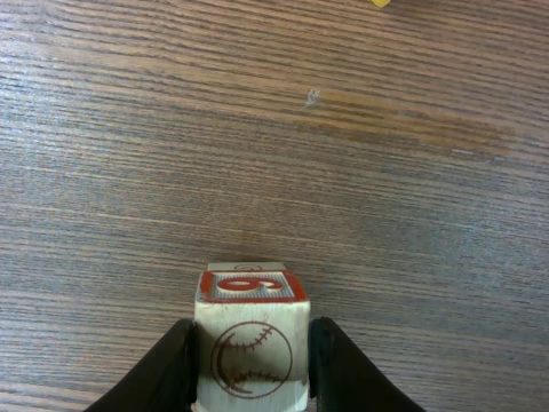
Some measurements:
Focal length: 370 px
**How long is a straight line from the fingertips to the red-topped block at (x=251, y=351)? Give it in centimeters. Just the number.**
0.4

